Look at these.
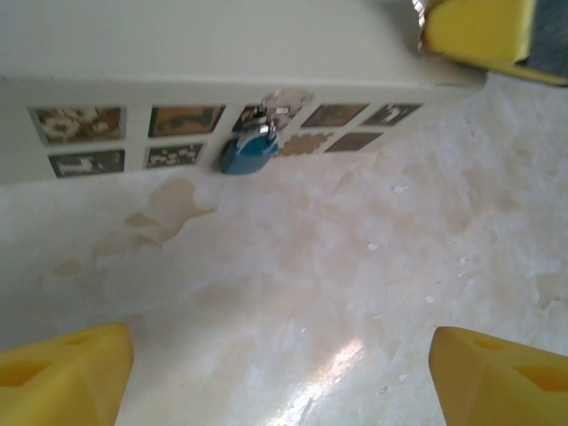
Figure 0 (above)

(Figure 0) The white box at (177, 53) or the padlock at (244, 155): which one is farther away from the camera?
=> That's the padlock.
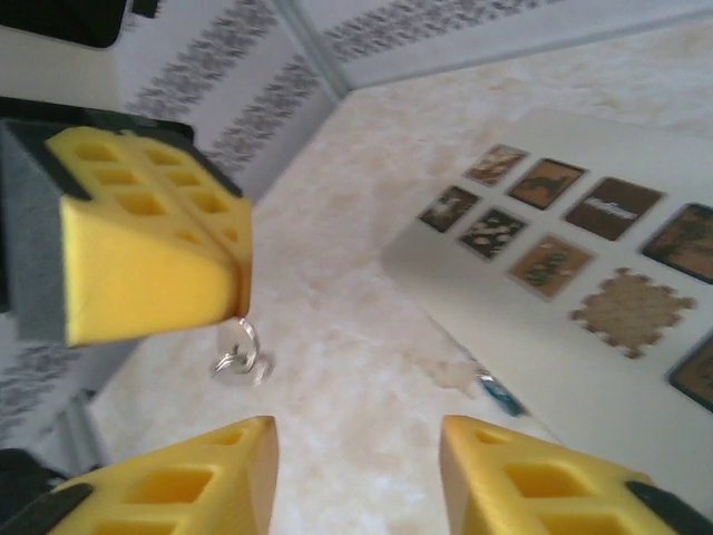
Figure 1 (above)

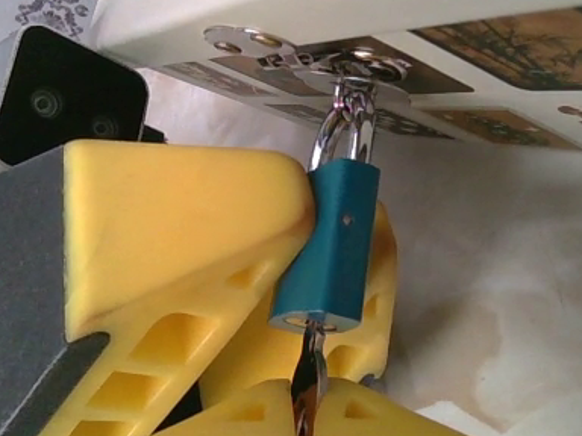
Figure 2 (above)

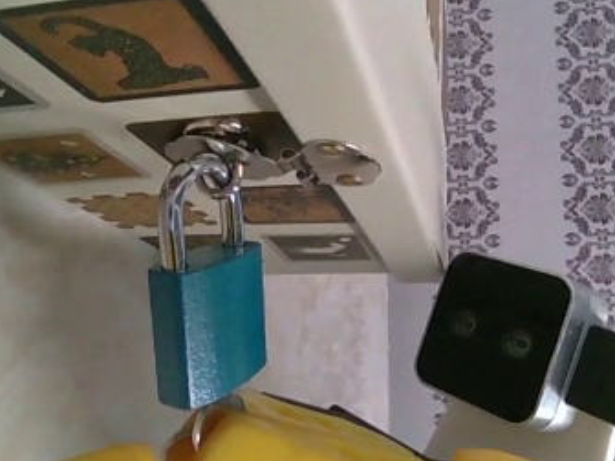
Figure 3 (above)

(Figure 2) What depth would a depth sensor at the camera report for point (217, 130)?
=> Looks like 30.9cm.
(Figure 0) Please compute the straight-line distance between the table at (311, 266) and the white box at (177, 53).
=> Approximately 13.5cm.
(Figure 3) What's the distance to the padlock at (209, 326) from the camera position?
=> It's 12.4cm away.
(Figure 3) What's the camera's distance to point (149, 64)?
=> Around 10.3cm.
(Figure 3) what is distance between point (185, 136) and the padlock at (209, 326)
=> Roughly 3.3cm.
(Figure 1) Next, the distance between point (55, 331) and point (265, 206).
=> Just about 64.7cm.
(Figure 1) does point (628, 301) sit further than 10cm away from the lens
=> Yep.
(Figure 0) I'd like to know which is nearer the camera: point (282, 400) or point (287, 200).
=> Point (282, 400) is closer to the camera.
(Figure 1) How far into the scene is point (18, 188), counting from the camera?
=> I'd say 10.2cm.
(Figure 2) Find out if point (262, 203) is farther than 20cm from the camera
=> Nope.
